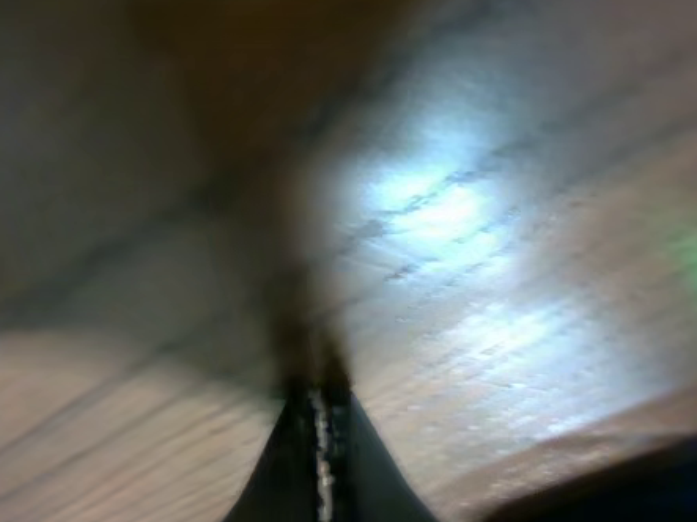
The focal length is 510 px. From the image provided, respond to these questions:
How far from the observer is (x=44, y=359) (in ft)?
0.247

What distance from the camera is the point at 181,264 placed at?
2.60 inches

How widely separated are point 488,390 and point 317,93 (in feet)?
0.223

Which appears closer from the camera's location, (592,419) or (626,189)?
(626,189)

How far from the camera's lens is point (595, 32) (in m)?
0.053

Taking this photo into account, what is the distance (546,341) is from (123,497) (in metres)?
0.095

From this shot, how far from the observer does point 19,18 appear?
0.043 meters

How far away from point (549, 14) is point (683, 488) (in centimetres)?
14.0

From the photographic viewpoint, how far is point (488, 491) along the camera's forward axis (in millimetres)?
131

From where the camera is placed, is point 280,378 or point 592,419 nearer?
point 280,378

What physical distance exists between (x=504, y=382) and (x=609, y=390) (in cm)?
2.3

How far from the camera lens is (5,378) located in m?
0.077

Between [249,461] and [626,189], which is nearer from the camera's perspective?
[626,189]

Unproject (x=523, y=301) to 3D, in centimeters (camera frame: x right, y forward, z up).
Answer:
(2.6, 8.1, -0.6)

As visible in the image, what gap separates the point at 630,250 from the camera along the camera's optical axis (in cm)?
7.7

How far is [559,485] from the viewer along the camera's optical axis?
0.134 m

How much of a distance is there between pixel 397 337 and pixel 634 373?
0.049 metres

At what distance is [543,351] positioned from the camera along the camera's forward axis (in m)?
0.091

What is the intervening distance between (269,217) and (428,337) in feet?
0.117

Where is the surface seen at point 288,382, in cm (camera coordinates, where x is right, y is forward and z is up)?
(-1.0, 8.8, -2.1)

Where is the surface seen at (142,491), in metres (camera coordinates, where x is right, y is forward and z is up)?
(-0.045, 0.109, -0.051)
